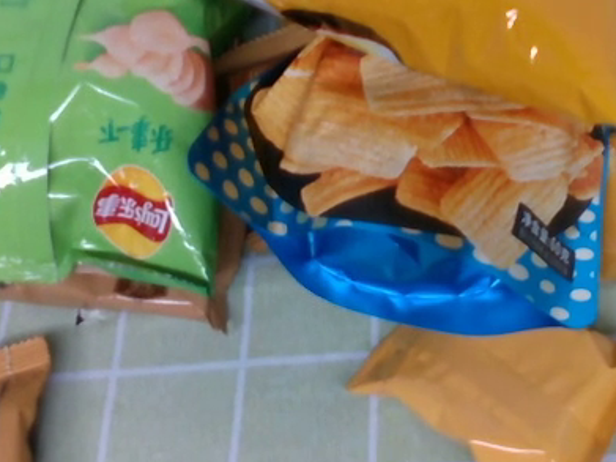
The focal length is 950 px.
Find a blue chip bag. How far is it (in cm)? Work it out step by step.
Location: (383, 259)
Edges: (210, 128), (599, 267)
Size in pixels = sqrt((599 - 210)**2 + (267 - 128)**2) = 413 px
Physical size ~ 13.1 cm
Depth = focal length * physical size / size in pixels = 950 * 13.1 / 413 = 30.1 cm
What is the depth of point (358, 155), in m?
0.290
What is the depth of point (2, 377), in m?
0.334
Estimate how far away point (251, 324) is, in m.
0.346
